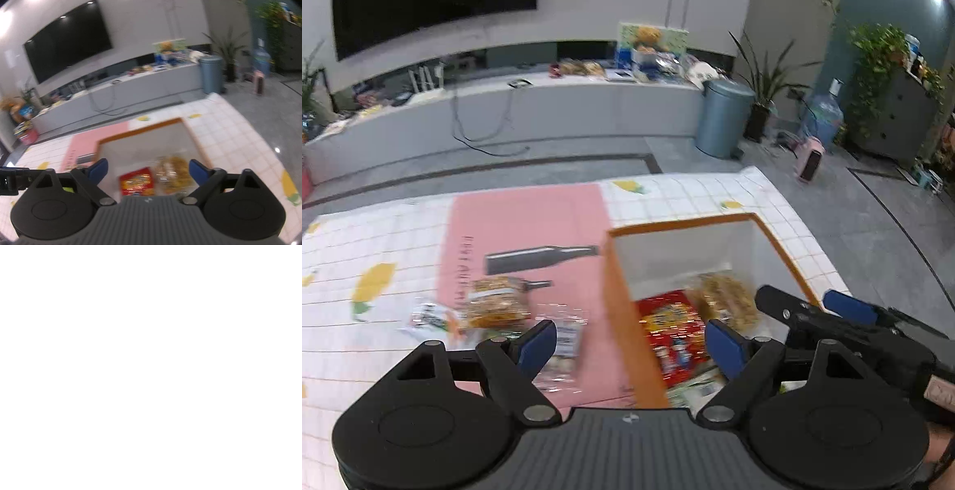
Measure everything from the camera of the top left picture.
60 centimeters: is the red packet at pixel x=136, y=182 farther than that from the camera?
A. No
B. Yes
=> A.
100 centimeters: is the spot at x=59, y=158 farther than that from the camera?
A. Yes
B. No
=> B.
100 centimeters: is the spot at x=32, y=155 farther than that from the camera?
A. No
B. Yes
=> A.
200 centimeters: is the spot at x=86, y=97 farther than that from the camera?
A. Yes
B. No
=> B.
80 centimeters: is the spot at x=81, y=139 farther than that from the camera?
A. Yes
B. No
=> B.
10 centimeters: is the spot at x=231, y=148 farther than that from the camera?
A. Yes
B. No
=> A.
